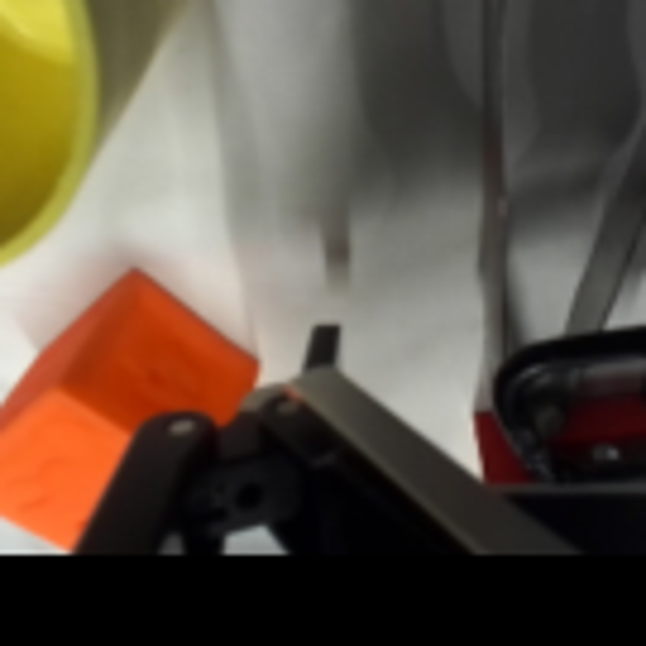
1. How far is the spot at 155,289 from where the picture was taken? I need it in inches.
7.5 in
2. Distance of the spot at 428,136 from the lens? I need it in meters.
0.153 m
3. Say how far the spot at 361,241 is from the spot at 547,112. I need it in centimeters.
6.5 cm
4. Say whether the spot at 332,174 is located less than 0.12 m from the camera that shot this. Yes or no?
no
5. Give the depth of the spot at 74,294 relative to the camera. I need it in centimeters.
19.8 cm
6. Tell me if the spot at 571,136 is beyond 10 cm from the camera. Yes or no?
yes
